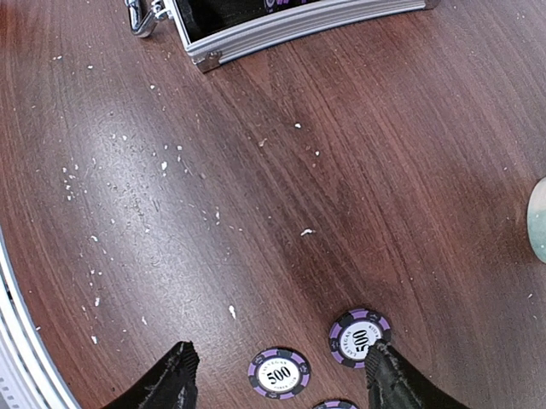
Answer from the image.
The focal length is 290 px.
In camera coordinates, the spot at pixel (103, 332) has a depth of 17.4 centimeters.
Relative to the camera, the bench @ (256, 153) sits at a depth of 17.9 centimeters.
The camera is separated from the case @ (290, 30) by 17.2 centimeters.
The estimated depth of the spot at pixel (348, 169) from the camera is 17.6 centimeters.
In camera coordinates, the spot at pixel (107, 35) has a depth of 19.1 centimeters.
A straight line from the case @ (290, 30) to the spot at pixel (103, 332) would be 25.4 centimeters long.
